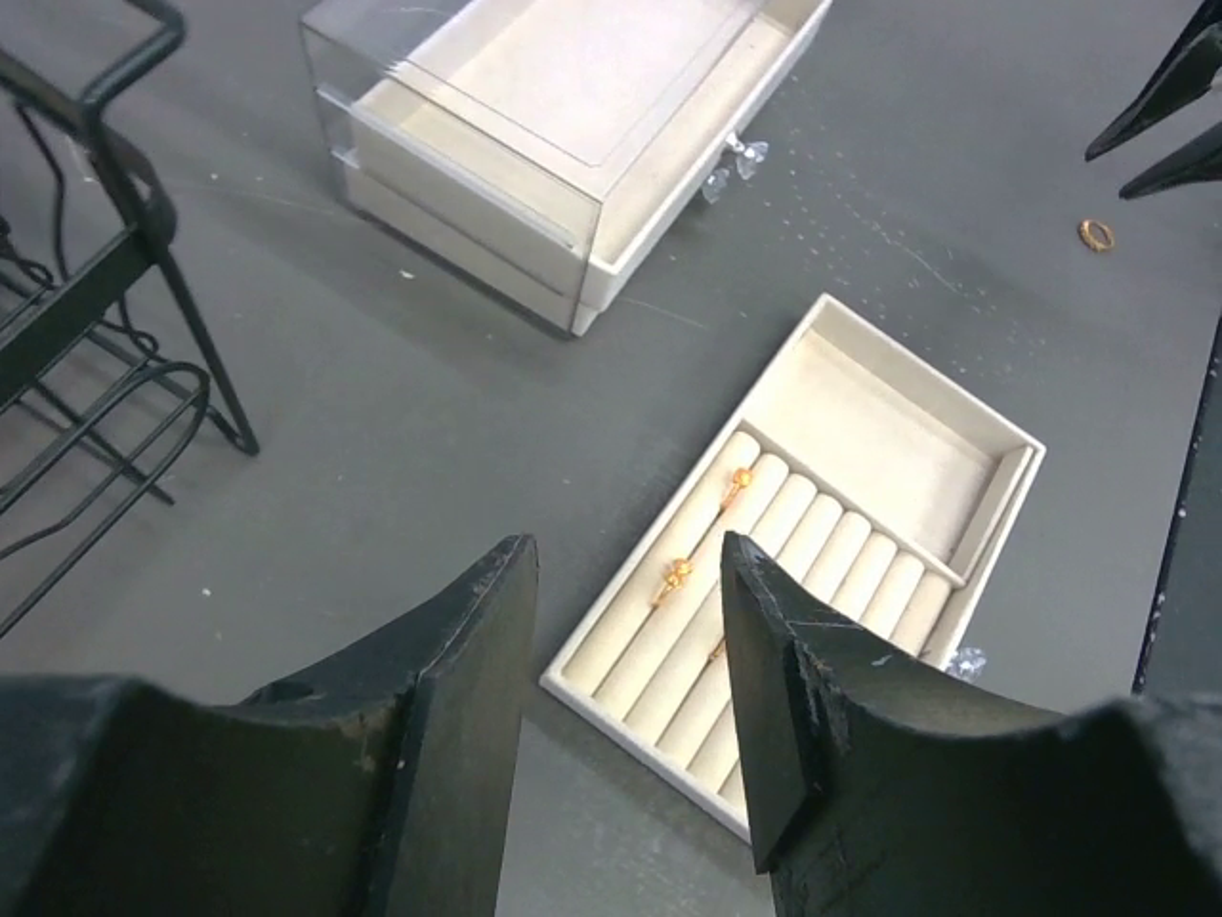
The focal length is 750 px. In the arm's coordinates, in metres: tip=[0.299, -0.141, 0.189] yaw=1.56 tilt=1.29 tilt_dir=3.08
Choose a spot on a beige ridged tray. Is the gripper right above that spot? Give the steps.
Beige ridged tray: at (884, 495)
Spot straight below the gripper: (570, 668)
Offset right in the picture: about 0.151 m
Offset up in the picture: about 0.087 m
Picture right, in the arm's axes = (cos(yaw), sin(yaw)) = (cos(1.56), sin(1.56)) = (0.011, 1.000)
Picture up, in the arm's axes = (-sin(yaw), cos(yaw)) = (-1.000, 0.011)
Move = offset right * picture right + offset up * picture up = 0.151 * (0.011, 1.000) + 0.087 * (-1.000, 0.011) = (-0.085, 0.152) m
Target = tip + move = (0.299, -0.141) + (-0.085, 0.152) = (0.214, 0.011) m
Length of the move = sqrt((-0.085)^2 + 0.152^2) = 0.174 m
Lined up (within 0.02 m)? 0.174 >= 0.02, so no
